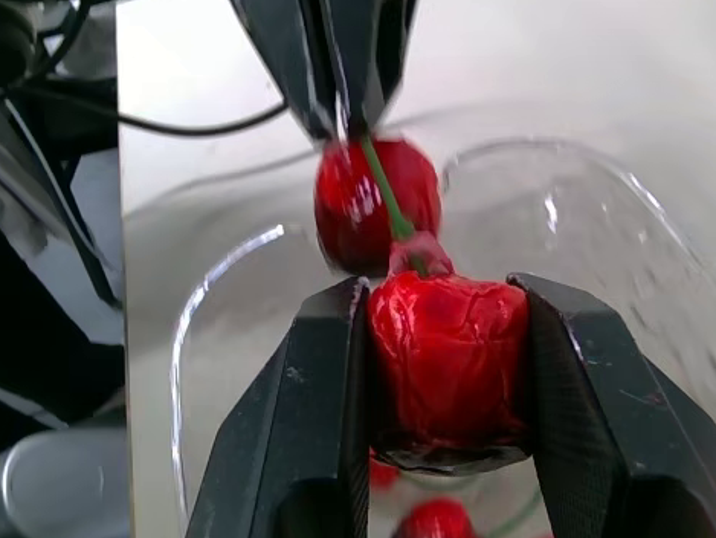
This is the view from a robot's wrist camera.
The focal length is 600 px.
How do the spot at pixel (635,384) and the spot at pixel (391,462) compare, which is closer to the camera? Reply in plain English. The spot at pixel (635,384) is nearer the lens.
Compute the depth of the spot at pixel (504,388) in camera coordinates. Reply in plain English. 7.6 cm.
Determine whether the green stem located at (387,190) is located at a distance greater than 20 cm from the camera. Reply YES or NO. NO
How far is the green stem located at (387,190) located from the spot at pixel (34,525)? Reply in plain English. That's roughly 35.0 cm.
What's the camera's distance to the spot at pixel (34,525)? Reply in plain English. 35.0 cm from the camera.
